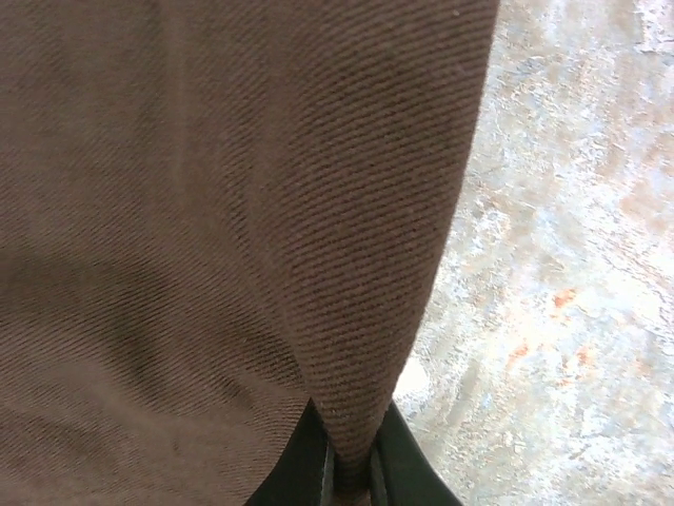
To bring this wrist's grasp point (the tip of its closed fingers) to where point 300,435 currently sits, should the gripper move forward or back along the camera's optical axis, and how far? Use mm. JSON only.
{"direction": "back", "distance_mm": 26}

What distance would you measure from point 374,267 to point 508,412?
0.446ft

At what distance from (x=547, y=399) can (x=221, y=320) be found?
137mm

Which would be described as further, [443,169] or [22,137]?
[22,137]

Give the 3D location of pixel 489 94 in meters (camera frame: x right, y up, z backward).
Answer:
(0.051, 0.055, -0.142)

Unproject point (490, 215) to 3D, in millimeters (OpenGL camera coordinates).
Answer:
(54, 14, -151)

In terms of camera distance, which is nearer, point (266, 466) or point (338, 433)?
point (338, 433)

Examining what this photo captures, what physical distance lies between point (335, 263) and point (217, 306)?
0.060 m

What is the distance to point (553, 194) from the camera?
152 millimetres

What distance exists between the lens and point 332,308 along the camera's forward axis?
68mm

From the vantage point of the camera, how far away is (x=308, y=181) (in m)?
0.069

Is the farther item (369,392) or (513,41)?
(513,41)

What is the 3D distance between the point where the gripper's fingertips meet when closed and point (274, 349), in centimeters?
3.1

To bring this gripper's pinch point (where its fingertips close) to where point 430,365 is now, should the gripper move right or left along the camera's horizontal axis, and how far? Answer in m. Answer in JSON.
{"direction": "right", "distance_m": 0.033}

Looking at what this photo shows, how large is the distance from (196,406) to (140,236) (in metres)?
0.051

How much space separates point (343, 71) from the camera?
64 mm

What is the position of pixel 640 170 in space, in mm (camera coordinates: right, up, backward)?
(113, 32, -154)

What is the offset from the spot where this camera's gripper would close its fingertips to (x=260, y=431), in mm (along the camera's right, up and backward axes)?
(-26, -17, -27)

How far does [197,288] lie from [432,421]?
0.108 m

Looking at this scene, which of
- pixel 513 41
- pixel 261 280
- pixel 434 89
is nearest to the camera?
pixel 434 89

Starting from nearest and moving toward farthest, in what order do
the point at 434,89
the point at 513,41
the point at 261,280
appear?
the point at 434,89, the point at 261,280, the point at 513,41

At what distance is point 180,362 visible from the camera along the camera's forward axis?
0.382 feet

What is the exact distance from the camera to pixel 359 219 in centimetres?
6.6

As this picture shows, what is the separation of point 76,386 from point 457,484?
150 mm

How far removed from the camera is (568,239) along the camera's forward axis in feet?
0.514

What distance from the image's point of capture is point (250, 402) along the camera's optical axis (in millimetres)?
119

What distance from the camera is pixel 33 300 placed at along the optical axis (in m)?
0.114
